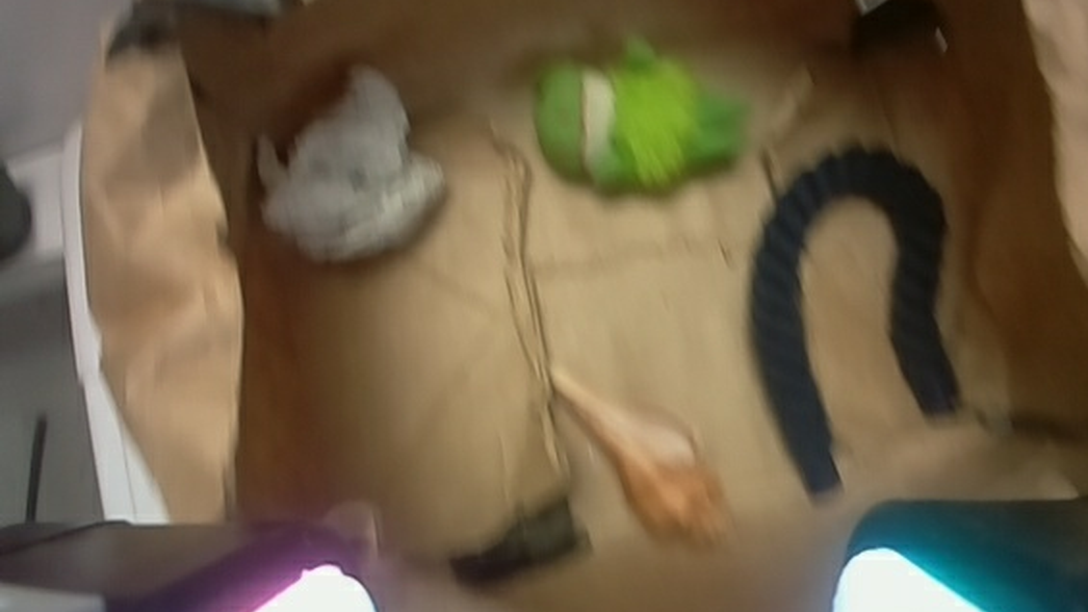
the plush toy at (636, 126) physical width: 5.4 centimetres
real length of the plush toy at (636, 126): 7.9 centimetres
